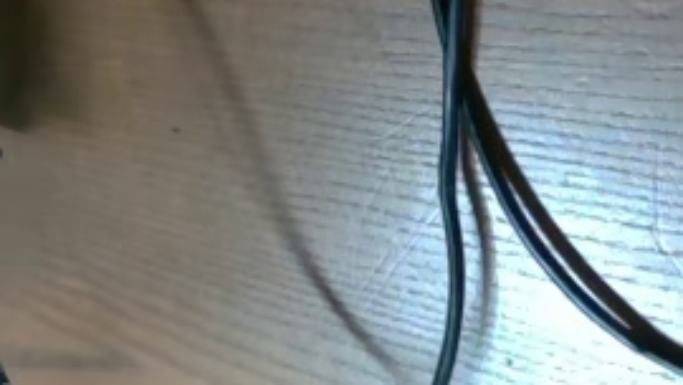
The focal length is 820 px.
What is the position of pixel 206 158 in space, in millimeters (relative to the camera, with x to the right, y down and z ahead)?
(-47, -12, 286)

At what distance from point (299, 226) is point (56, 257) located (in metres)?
0.126

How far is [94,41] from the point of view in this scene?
11.52 inches

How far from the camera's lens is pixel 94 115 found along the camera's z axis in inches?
12.03

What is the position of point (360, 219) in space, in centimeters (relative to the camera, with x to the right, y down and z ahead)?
(0.6, 0.8, 26.3)

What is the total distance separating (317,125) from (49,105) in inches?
4.71

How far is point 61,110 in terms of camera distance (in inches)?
12.34

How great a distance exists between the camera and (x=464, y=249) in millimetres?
249

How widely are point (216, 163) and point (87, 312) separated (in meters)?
0.107

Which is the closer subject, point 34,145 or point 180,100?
point 180,100

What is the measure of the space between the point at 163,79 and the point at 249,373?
0.114 m

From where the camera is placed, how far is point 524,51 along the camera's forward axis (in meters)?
0.217

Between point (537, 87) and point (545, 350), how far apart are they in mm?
81

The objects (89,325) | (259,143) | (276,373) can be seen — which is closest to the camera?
(259,143)

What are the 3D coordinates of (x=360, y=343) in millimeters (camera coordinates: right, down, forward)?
(7, 50, 281)

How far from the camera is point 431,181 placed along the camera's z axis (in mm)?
246

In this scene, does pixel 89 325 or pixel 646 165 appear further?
pixel 89 325

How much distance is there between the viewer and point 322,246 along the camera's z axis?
0.901ft

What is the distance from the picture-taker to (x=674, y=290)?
0.221m

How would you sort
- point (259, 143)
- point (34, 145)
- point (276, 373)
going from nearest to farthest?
point (259, 143) → point (276, 373) → point (34, 145)

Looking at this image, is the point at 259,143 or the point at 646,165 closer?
the point at 646,165

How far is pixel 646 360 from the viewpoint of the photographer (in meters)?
0.233

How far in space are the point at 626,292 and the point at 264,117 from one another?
0.402 ft
